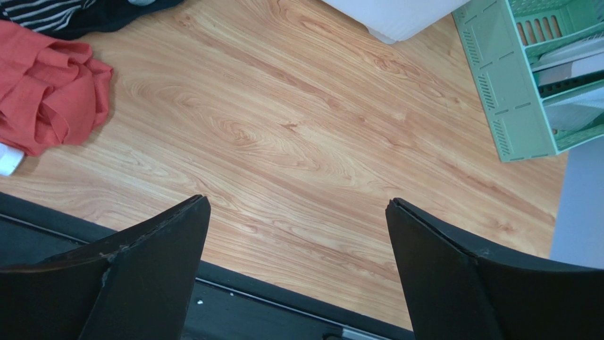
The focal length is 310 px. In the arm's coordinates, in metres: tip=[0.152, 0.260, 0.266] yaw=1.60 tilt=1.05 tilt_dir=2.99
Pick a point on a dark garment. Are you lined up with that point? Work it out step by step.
Dark garment: at (110, 14)
Spot straight below the gripper: (244, 209)
Gap right in the picture ≈ -0.166 m
Gap up in the picture ≈ 0.232 m
Picture right, in the arm's axes = (cos(yaw), sin(yaw)) = (cos(1.60), sin(1.60)) = (-0.029, 1.000)
Picture up, in the arm's axes = (-sin(yaw), cos(yaw)) = (-1.000, -0.029)
Move = gap right × picture right + gap up × picture up = -0.166 × (-0.029, 1.000) + 0.232 × (-1.000, -0.029) = (-0.227, -0.173) m
Goal = tip + move = (0.152, 0.260) + (-0.227, -0.173) = (-0.075, 0.087) m
Length of the move = √((-0.227)² + (-0.173)²) = 0.285 m
Lined up (within 0.02 m)? 0.285 ≥ 0.02, so no
